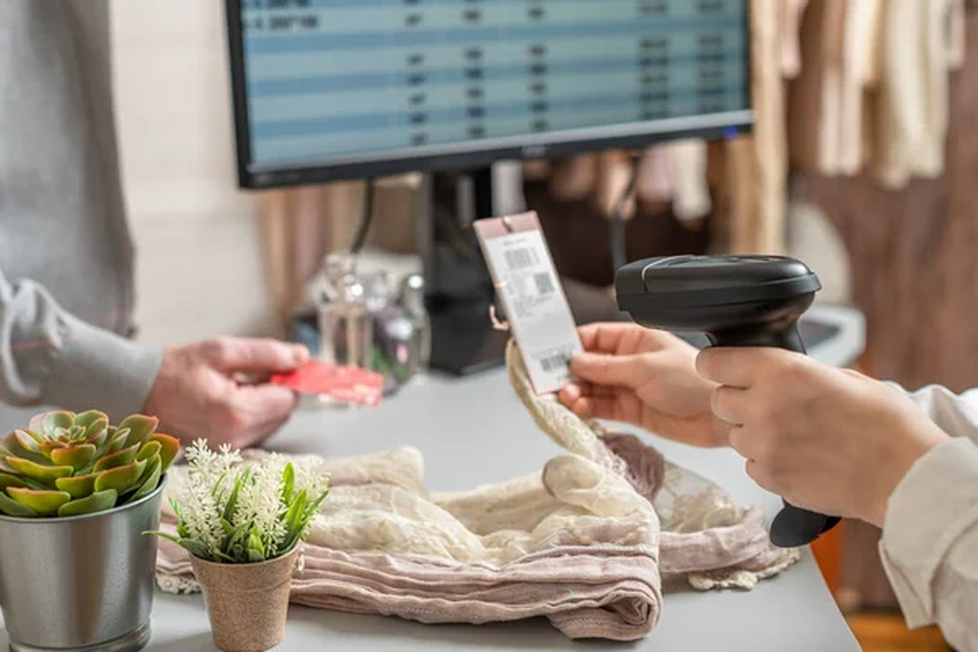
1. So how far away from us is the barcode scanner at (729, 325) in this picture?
Roughly 99.5 cm.
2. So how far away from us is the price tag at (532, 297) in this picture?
Roughly 118.5 cm.
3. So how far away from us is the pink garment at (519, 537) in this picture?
Roughly 107.0 cm.
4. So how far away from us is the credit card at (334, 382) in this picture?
Roughly 126.7 cm.
